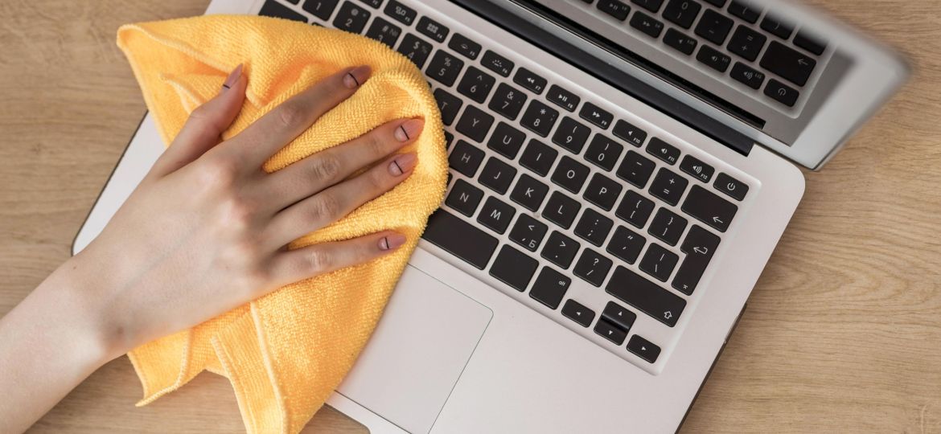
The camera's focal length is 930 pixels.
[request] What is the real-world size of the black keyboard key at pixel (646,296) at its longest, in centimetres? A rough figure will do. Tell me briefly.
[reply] It comes to about 4 cm.
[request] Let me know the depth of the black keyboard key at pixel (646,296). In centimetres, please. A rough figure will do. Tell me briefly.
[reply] The camera is 49 cm from the black keyboard key at pixel (646,296).
